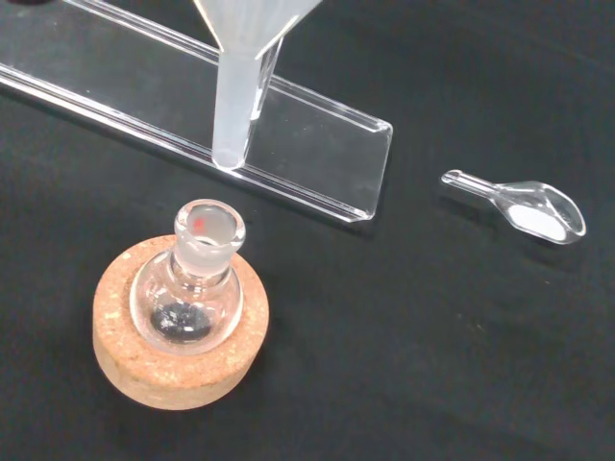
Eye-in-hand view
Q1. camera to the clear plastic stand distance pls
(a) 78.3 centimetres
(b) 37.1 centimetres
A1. b

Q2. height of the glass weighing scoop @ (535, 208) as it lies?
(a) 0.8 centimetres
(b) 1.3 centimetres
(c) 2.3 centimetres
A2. c

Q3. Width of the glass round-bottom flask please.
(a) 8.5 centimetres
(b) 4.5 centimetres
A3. b

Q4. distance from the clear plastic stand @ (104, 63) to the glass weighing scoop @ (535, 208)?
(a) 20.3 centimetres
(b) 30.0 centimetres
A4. b

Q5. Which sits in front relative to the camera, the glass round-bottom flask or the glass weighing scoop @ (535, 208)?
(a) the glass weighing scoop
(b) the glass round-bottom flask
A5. b

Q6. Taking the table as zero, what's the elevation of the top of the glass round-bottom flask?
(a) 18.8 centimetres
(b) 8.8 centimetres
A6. b

